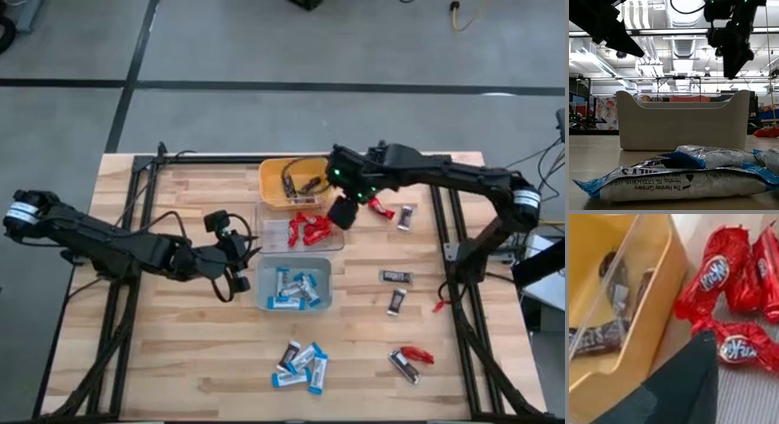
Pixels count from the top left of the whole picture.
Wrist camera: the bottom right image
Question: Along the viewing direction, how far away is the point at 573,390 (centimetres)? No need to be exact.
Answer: Roughly 27 centimetres from the viewpoint.

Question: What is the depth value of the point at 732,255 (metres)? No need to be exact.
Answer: 0.34 metres, roughly.

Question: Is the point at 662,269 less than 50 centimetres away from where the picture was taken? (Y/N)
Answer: Y

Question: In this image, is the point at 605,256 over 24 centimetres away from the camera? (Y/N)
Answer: Y

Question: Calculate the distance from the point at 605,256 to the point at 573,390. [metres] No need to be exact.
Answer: Looks like 0.21 metres.

